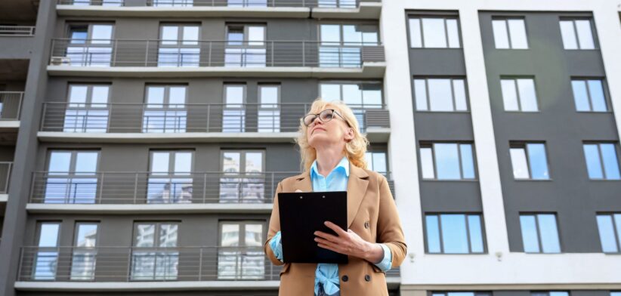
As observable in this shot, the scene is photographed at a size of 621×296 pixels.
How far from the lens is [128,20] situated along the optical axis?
1170 inches

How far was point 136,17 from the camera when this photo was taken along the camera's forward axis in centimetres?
2975

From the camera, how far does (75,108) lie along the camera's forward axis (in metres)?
28.1

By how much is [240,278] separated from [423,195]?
806 centimetres

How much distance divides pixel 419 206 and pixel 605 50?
457 inches

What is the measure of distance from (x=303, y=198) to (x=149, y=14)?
27.9m

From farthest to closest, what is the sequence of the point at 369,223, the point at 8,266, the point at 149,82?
the point at 149,82 → the point at 8,266 → the point at 369,223

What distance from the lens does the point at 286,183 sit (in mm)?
4145

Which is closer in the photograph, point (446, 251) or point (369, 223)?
point (369, 223)

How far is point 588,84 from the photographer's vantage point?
28.6 m

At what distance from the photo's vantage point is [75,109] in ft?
92.1

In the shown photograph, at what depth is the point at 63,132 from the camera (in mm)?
26969

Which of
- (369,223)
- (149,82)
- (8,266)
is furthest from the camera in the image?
(149,82)

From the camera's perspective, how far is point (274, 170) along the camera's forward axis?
89.2 feet

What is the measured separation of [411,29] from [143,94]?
12430mm

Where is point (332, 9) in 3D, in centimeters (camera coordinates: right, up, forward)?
(100, 641, 2950)

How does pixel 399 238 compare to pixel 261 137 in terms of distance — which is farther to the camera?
pixel 261 137

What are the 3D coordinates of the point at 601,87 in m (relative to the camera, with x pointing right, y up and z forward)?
(13.08, 2.70, 28.67)

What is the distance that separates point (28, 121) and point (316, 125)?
2518cm

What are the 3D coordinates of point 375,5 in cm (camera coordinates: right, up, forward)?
(297, 647, 2900)

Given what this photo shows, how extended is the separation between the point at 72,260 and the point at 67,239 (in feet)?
3.14

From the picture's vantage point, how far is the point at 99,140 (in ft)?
89.1
